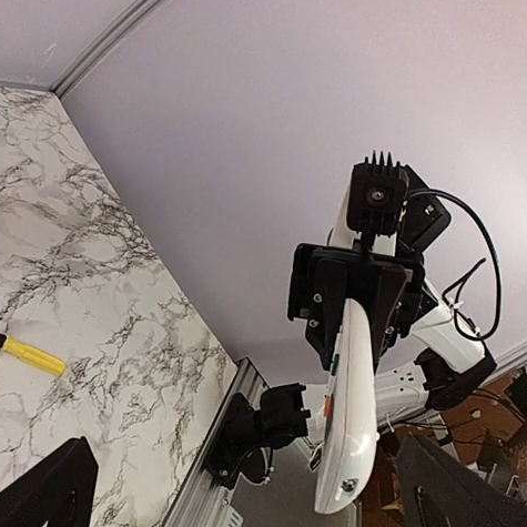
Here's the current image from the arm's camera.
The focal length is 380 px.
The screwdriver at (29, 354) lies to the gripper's left.
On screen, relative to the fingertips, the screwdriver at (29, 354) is higher.
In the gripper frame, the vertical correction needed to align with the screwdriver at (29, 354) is 14.4 centimeters down.
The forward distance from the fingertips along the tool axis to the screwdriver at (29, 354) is 22.3 centimeters.
